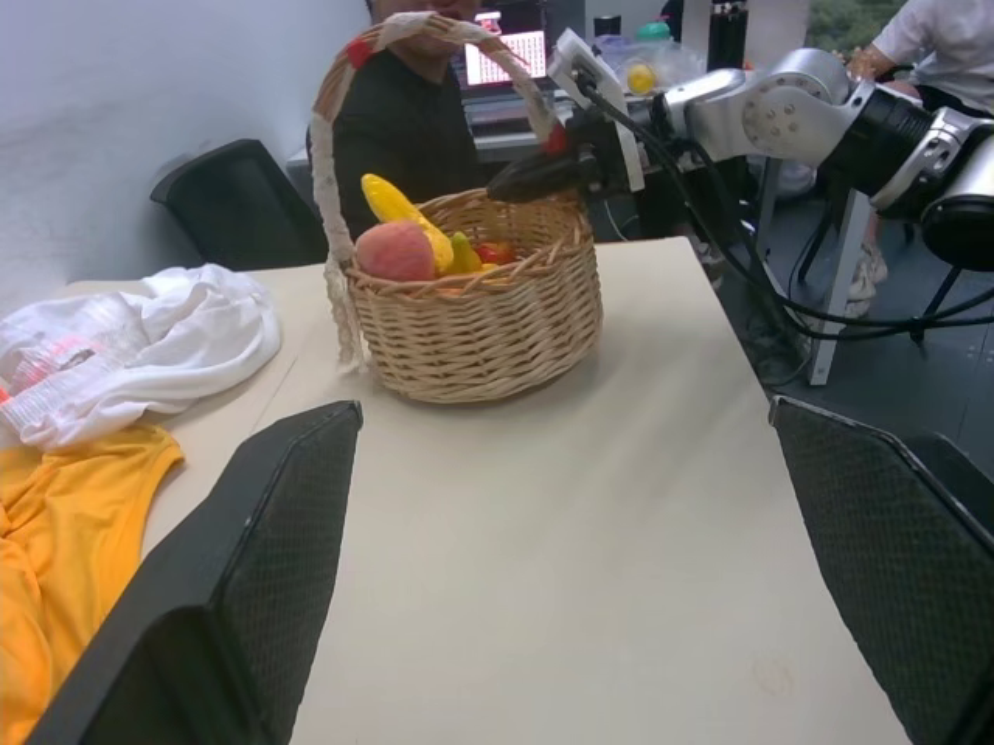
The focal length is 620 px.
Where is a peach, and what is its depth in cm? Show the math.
Position in the image: (395, 252)
Edges: (357, 251), (432, 251)
Span in pixels = 432 - 357 = 75 px
Actual span ~ 5.4 cm
Distance = focal length * actual span / span in pixels = 620 * 5.4 / 75 = 44.6 cm
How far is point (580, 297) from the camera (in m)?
0.438
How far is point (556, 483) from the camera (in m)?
0.390
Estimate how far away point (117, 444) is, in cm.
47.7
